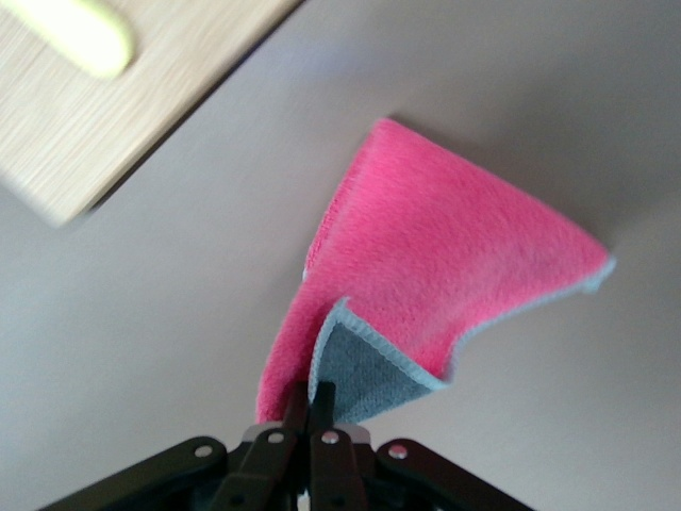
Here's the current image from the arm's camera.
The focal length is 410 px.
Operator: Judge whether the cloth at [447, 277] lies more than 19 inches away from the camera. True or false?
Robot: false
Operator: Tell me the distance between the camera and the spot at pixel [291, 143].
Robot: 8.0 inches.
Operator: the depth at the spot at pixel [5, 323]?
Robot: The camera is 10.0 inches from the spot at pixel [5, 323].
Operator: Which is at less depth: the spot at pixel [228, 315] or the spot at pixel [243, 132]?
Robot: The spot at pixel [243, 132], it seems.
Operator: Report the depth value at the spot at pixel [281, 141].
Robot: It's about 8.0 inches away.
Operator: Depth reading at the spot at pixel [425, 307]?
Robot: About 8.2 inches.
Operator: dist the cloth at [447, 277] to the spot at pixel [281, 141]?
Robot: Just about 4.2 inches.
